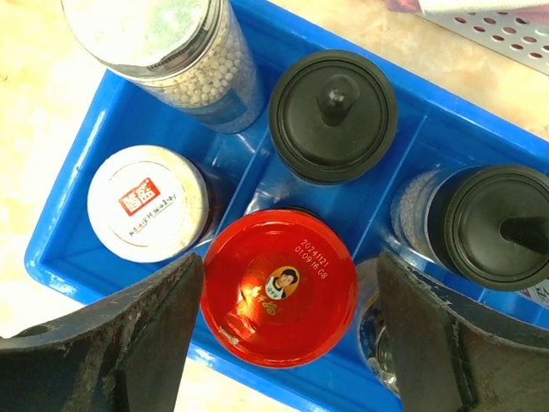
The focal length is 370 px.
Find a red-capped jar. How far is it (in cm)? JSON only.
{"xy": [280, 283], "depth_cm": 15.0}
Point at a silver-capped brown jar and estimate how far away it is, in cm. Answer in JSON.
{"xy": [169, 43], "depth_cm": 13.4}
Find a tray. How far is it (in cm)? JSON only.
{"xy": [452, 135], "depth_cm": 23.4}
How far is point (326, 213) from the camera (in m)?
0.288
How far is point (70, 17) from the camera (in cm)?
13.5
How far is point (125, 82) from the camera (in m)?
0.208
